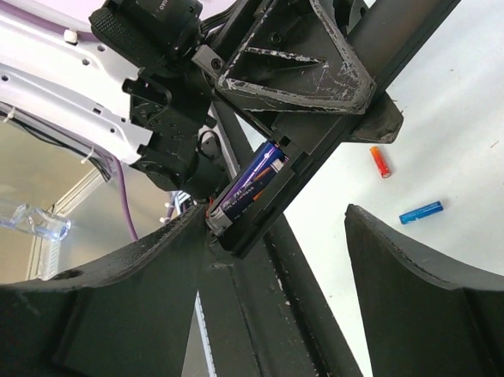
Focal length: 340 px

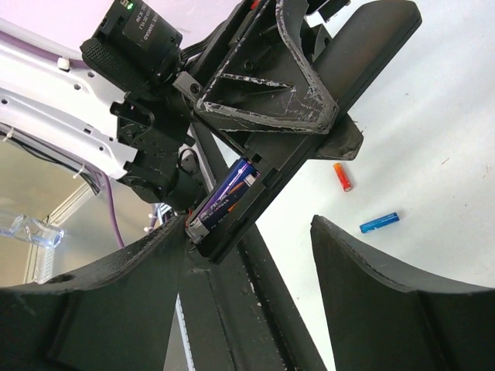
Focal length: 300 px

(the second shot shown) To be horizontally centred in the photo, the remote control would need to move left.
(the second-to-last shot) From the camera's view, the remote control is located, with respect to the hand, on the right.
